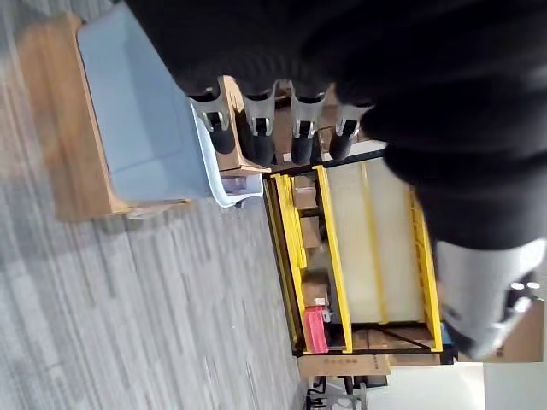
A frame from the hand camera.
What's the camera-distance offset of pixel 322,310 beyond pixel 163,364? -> ~1351 millimeters
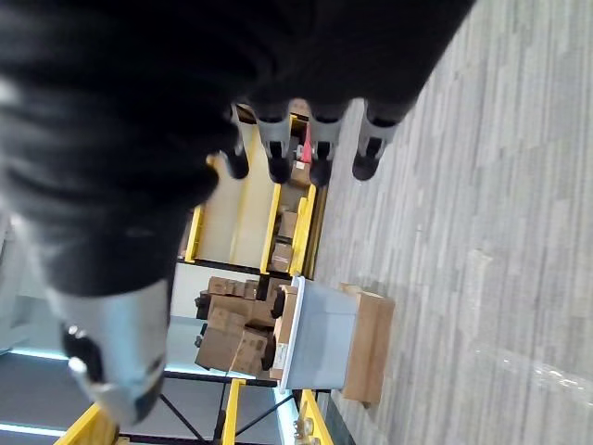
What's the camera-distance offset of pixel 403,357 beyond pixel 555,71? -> ~479 millimeters
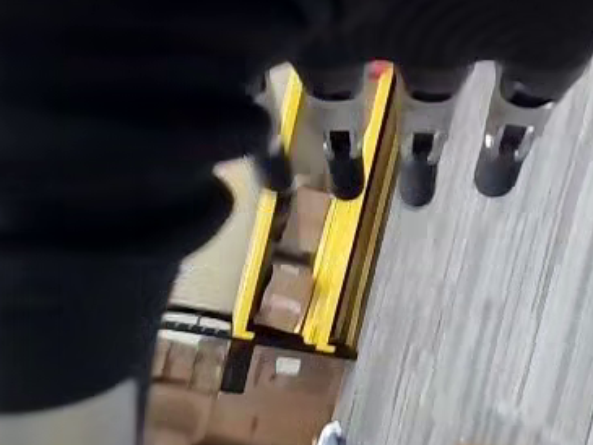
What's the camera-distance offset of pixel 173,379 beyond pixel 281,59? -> ~2079 millimeters
